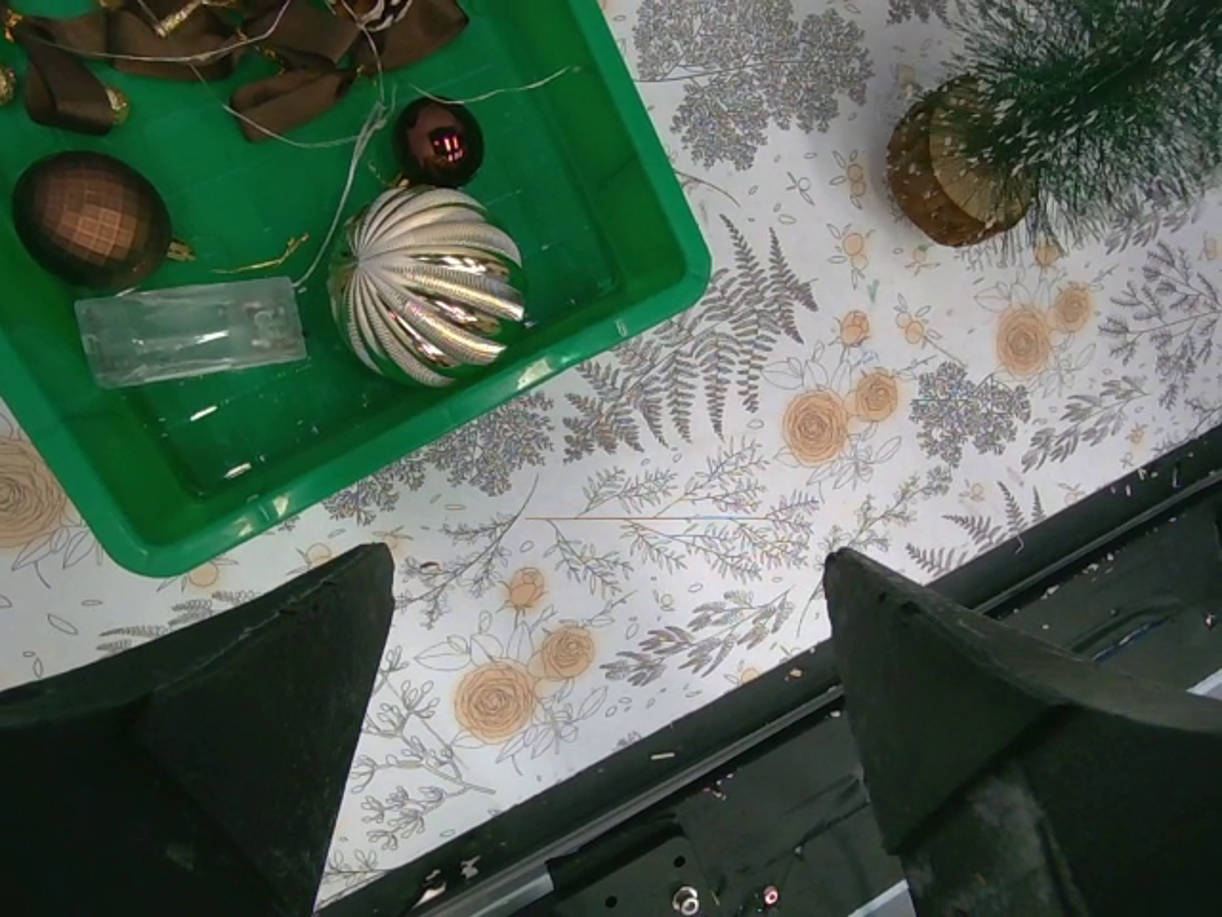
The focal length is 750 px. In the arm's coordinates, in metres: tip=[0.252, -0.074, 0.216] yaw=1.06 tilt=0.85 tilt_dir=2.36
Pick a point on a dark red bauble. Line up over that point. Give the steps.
Dark red bauble: pixel (440, 138)
Spot straight below the gripper: (475, 479)
Error right in the image ~ -0.019 m
Error up in the image ~ 0.141 m
Image right, in the arm's axes = (cos(yaw), sin(yaw)) = (cos(1.06), sin(1.06)) = (0.489, 0.872)
Image up, in the arm's axes = (-sin(yaw), cos(yaw)) = (-0.872, 0.489)
Move = error right * image right + error up * image up = -0.019 * (0.489, 0.872) + 0.141 * (-0.872, 0.489) = (-0.132, 0.052) m
New position = tip + move = (0.252, -0.074) + (-0.132, 0.052) = (0.120, -0.022) m
Distance to move = sqrt((-0.132)**2 + 0.052**2) = 0.142 m
Already lined up (within 0.02 m)? 0.142 >= 0.02, so no
